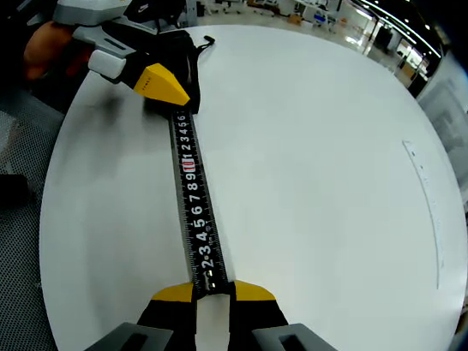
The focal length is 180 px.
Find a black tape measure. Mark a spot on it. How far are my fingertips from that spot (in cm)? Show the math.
Where the fingertips would meet: at (220, 274), depth ≈ 12.5 cm
Black tape measure: at (199, 229), depth ≈ 11.9 cm
Forward = object depth - fingertip depth = 11.9 - 12.5 = -0.6 cm
Right of the fingertips ≈ -1.5 cm
Down from the fingertips ≈ -3.7 cm
Distance = √(forward² + right² + down²) = √((-0.6)² + (-1.5)² + (-3.7)²) = 4.0 cm
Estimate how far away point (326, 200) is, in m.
0.140
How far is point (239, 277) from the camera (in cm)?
12.2
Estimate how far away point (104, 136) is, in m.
0.170
